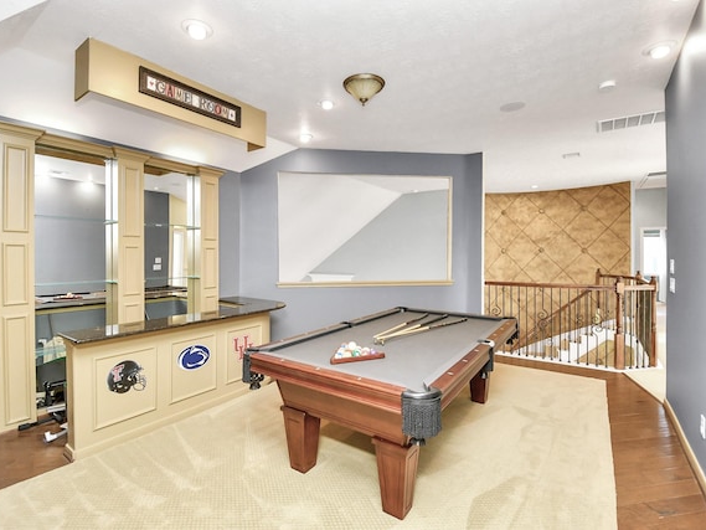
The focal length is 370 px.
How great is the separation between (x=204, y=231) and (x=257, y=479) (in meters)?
2.50

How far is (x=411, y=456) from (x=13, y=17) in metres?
2.98

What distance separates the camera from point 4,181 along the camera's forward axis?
8.31 feet

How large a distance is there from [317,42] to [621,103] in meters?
2.74

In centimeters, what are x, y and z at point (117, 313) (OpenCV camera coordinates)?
(-205, 42, 312)

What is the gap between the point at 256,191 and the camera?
172 inches

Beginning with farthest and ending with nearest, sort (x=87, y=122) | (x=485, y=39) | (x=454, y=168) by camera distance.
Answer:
(x=454, y=168)
(x=87, y=122)
(x=485, y=39)

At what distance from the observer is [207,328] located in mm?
3200

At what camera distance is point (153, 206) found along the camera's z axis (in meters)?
3.66

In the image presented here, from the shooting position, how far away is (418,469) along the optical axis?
2.30 meters

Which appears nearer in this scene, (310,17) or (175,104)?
(310,17)

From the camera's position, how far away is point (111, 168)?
3102 mm

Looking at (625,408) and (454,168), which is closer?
(625,408)

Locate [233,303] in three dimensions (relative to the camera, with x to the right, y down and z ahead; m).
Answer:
(-1.27, 0.41, 3.88)

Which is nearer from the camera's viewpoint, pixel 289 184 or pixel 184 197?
pixel 184 197

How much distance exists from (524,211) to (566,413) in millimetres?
5398

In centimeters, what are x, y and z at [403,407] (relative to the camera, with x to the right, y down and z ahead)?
(21, 60, 154)

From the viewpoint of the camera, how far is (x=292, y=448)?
2.24 meters

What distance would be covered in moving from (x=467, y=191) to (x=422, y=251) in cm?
267

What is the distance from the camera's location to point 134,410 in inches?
105

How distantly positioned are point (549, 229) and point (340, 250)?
417 cm

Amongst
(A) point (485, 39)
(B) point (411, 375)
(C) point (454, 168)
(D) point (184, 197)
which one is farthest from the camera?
(C) point (454, 168)

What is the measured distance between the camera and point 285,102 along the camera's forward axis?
3.15 m
